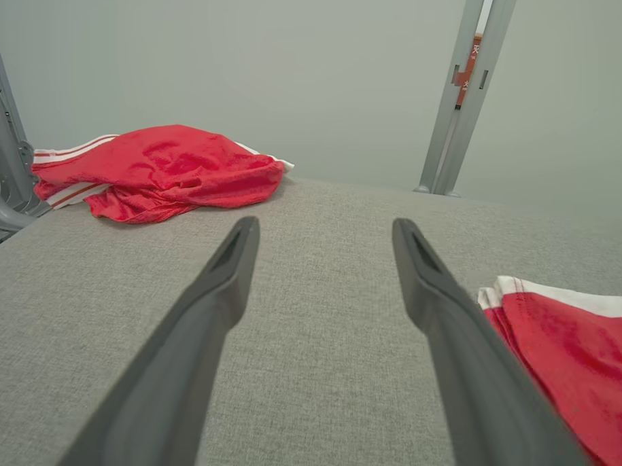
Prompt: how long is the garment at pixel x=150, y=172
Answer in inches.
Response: 10.3 inches

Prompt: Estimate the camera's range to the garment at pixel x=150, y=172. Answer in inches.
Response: 14.4 inches

